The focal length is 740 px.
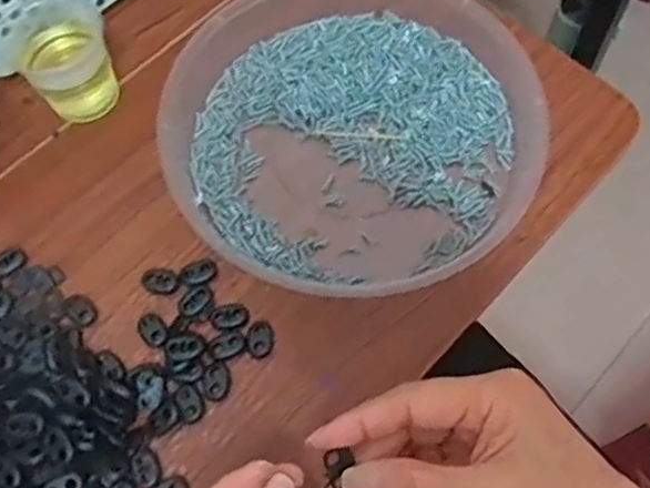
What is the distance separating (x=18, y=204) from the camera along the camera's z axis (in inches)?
18.99

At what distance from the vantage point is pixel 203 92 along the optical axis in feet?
1.632

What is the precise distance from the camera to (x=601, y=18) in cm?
85.9

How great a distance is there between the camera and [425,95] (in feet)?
1.602

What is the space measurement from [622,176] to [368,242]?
78.9 cm

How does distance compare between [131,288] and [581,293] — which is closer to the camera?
[131,288]

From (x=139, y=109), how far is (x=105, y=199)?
70 millimetres

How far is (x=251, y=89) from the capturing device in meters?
0.503

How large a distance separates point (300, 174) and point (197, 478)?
0.636ft

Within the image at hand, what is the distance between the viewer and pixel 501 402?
11.35 inches

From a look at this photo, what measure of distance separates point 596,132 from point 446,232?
0.133 metres

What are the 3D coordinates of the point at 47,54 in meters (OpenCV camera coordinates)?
(-0.183, -0.125, 0.496)

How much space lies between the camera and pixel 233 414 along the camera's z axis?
432mm

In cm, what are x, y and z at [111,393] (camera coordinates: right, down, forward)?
(-11.6, 8.1, 40.9)

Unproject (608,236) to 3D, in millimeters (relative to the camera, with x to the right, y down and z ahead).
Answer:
(425, -11, 1093)

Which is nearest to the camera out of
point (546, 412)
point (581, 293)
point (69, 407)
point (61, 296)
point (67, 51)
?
point (546, 412)

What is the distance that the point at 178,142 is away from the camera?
1.533 ft

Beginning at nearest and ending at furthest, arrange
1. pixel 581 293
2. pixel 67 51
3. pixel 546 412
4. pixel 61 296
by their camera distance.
pixel 546 412 < pixel 61 296 < pixel 67 51 < pixel 581 293

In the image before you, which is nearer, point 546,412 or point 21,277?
point 546,412

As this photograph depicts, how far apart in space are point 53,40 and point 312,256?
21.8 centimetres

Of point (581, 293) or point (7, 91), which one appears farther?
point (581, 293)

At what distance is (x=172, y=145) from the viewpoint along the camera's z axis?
46.4 cm

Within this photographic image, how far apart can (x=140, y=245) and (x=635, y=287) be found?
0.844 meters
